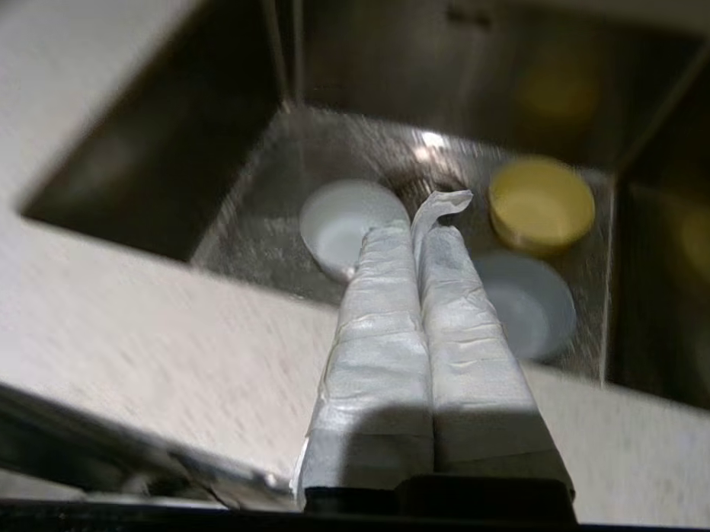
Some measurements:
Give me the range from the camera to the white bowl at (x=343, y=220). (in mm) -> 565 millimeters
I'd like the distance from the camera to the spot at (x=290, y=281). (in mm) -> 538 millimeters
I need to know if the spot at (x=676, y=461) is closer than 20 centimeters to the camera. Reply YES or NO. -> NO
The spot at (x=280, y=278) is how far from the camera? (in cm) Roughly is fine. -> 54 centimeters
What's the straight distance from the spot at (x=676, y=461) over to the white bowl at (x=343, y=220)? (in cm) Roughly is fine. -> 40 centimeters
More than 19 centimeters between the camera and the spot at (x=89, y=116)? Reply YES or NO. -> YES
